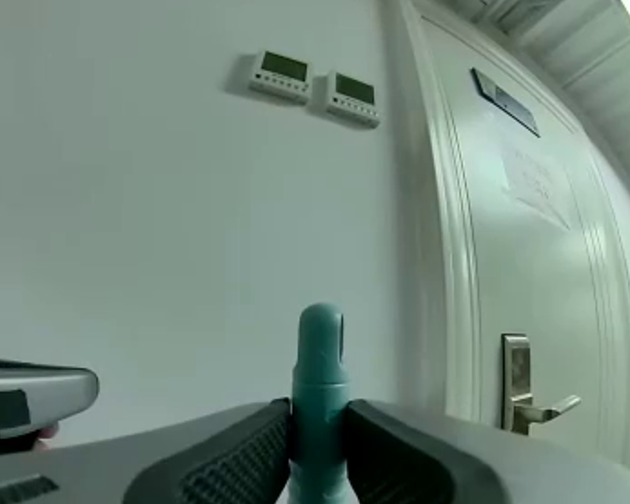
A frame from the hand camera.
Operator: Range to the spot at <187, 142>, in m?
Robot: 0.295 metres
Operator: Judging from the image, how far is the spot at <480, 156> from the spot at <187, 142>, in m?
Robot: 0.539 metres
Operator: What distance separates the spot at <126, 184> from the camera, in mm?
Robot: 257 millimetres
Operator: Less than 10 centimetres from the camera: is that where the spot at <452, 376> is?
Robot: nope
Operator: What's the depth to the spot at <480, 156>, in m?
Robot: 0.507 metres
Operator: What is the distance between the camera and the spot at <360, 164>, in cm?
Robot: 37.4 centimetres
